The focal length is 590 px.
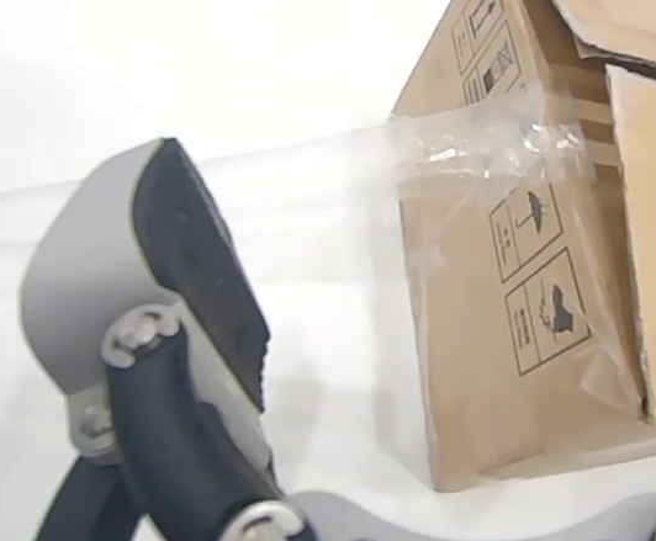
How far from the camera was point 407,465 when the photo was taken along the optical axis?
31.4cm

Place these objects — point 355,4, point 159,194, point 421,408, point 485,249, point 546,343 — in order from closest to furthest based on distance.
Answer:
point 159,194
point 546,343
point 485,249
point 421,408
point 355,4

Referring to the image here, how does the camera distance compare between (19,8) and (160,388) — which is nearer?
(160,388)

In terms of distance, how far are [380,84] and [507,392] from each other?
0.848ft

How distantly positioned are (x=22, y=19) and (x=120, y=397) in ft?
1.17

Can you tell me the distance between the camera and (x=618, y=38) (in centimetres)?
20.0

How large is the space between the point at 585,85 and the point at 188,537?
0.711 feet

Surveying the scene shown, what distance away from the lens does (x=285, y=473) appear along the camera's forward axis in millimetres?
302

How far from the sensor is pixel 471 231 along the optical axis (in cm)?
26.8

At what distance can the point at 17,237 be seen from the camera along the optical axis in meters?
0.32

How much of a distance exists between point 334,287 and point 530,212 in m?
0.15

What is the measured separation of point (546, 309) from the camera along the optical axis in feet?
0.68

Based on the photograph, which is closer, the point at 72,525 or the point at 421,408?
the point at 72,525

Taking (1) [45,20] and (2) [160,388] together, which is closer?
(2) [160,388]

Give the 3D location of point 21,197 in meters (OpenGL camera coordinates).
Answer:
(-0.147, 0.037, -0.325)

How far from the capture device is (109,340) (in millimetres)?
91

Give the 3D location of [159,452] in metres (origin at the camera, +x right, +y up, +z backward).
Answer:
(-0.019, -0.021, -0.080)

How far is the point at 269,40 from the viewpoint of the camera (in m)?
0.41

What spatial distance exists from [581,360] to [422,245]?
0.15m

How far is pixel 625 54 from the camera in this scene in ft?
0.63

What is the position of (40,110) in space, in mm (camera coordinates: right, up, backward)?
(-152, 86, -346)

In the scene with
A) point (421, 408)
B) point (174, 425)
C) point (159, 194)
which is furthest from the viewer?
point (421, 408)

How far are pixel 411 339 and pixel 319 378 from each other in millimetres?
55
